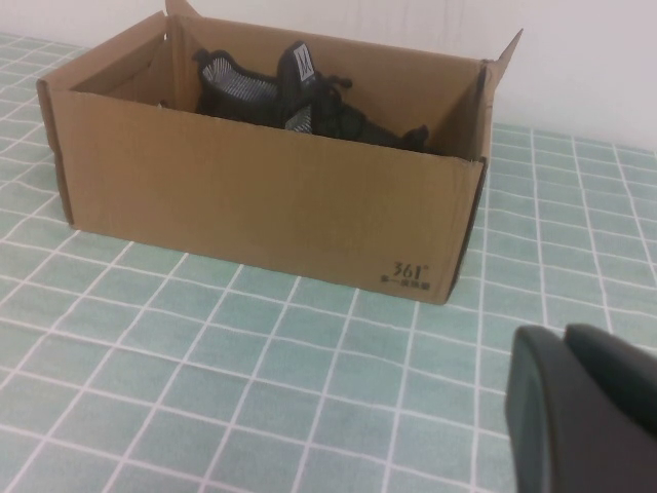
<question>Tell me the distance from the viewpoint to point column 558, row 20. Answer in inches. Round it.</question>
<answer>27 in.</answer>
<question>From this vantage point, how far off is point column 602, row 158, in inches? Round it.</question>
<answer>28 in.</answer>
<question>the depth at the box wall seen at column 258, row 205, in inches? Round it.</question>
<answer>18 in.</answer>
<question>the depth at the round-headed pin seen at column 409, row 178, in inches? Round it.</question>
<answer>Round-headed pin not found.</answer>
